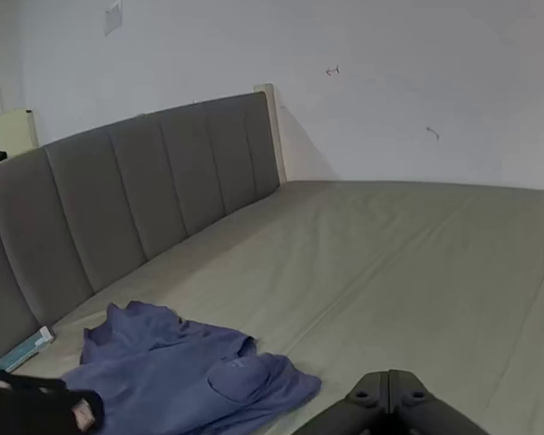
Prompt: in the picture how much farther away point 441,173 is than point 92,172
I need it in cm. Roughly is fine. Number only.
Response: 23

Prompt: Measure how far point 371,154 and point 196,159 are from each other. I need it in cm. Roughly is fine. Number only.
Response: 58

Prompt: For this image, is point 246,420 less than 17 cm away from the camera? Yes or no?
Response: No

